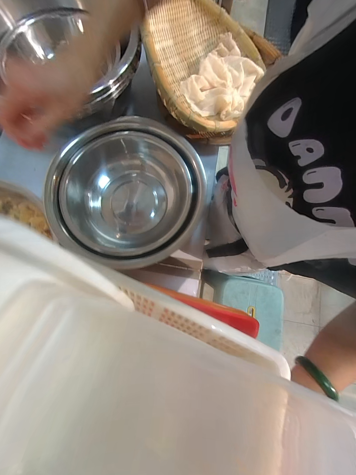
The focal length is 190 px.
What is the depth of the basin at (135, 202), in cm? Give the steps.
Endpoints: (44, 192), (206, 192)
Actual span ≈ 39.8 cm
Apparent span = 206 - 44 = 162 px
Depth = focal length · actual span / apparent span = 190 · 39.8 / 162 = 46.7 cm
